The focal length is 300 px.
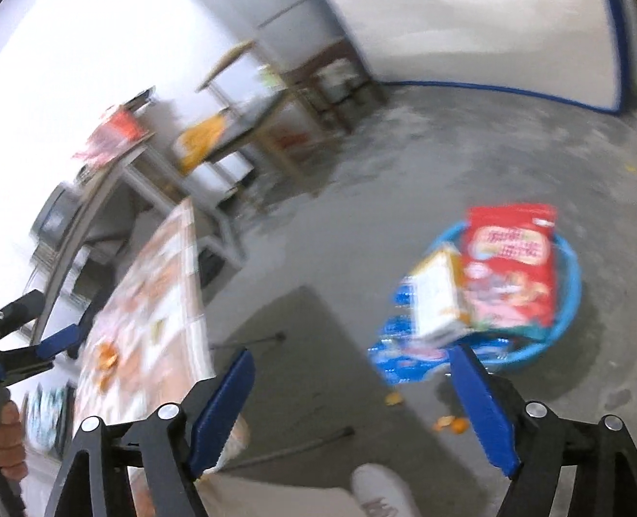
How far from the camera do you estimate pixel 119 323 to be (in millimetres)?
547

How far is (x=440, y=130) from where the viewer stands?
1.062 meters

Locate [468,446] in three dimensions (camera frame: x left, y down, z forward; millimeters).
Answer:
(-288, 372, 443)

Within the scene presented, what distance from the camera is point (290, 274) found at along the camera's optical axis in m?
1.088

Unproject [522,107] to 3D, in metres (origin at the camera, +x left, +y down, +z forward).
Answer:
(-0.778, -0.618, 0.852)

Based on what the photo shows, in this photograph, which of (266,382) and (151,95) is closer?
(266,382)

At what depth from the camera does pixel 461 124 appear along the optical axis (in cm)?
100.2

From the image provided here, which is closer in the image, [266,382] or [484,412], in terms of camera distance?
[484,412]

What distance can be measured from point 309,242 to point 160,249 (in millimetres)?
634

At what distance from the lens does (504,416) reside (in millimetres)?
59

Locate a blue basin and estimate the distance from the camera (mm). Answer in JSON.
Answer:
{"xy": [569, 290], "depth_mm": 313}

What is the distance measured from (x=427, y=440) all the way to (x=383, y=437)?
10.2 cm

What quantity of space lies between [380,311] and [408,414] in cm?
28.8

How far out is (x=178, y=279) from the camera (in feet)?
1.309

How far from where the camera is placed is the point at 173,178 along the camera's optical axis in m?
1.565

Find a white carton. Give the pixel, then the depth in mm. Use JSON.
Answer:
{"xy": [435, 298], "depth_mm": 394}

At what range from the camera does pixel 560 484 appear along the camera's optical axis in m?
0.273

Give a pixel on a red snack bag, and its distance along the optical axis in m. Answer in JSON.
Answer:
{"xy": [510, 266], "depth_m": 0.358}

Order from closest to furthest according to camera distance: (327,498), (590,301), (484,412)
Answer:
1. (484,412)
2. (327,498)
3. (590,301)

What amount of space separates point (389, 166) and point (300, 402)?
903mm
